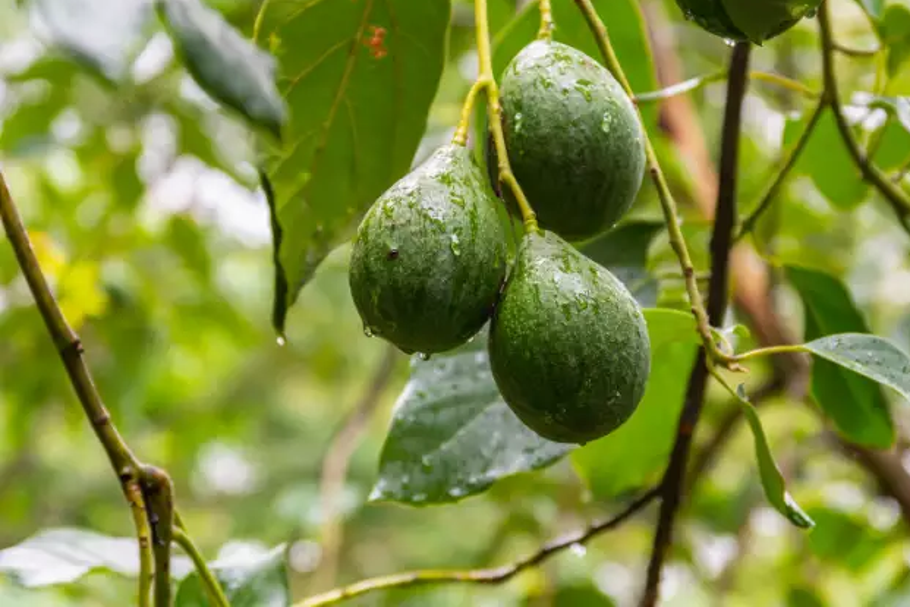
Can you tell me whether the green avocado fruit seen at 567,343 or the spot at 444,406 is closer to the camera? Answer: The green avocado fruit seen at 567,343.
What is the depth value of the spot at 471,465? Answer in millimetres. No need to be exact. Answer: 984 mm.
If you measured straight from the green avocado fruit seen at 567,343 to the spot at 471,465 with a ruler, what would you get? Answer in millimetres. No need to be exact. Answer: 230 mm.
